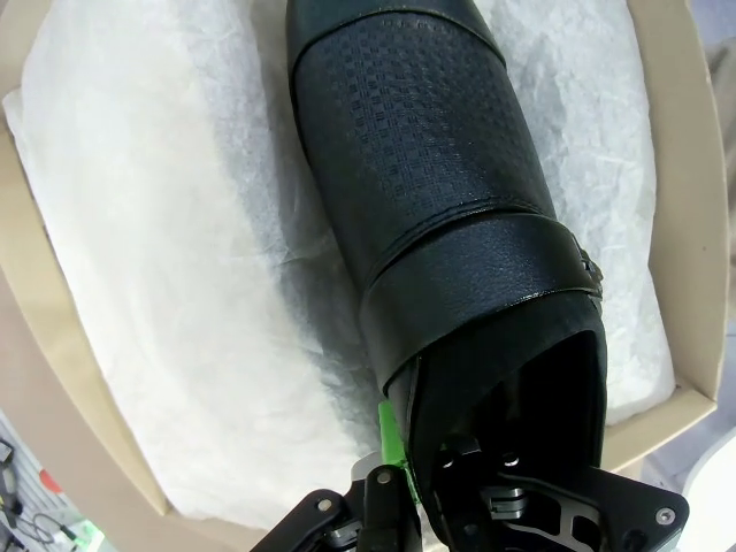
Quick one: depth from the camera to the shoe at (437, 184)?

4.0 in.

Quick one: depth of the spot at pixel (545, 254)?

3.8 in.

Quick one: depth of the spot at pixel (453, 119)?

4.1 in.

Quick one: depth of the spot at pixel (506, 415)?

4.7 in.

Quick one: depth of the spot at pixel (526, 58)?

5.8 in.

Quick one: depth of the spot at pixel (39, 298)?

8.6 in.

